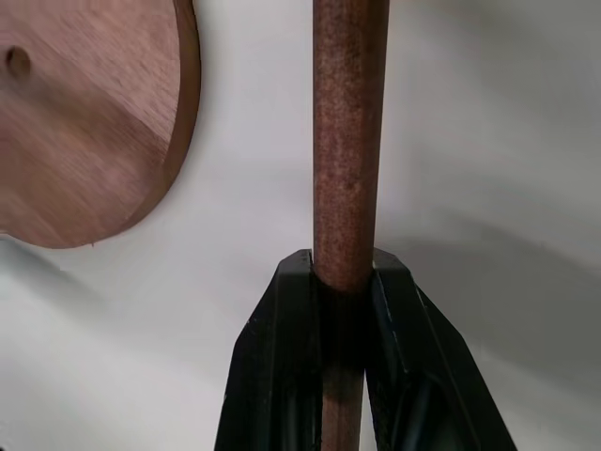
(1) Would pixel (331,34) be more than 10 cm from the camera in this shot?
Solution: No
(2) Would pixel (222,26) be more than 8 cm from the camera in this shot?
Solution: Yes
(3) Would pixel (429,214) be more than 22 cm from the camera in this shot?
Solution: No
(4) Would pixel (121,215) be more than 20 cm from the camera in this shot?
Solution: No
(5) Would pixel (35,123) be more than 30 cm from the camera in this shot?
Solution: No
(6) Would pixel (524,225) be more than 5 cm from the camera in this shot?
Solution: Yes
